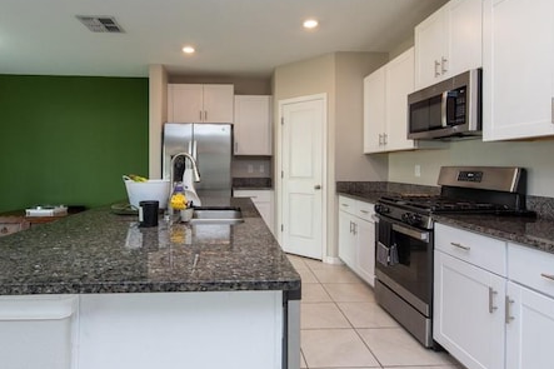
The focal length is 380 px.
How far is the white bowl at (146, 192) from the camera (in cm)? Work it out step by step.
Edges: (126, 193), (169, 194)
True size ≈ 23.6 cm
Size in the image = √((169 − 126)² + (194 − 193)²) = 43 px
Distance = focal length × true size / size in the image = 380 × 23.6 / 43 = 208.6 cm
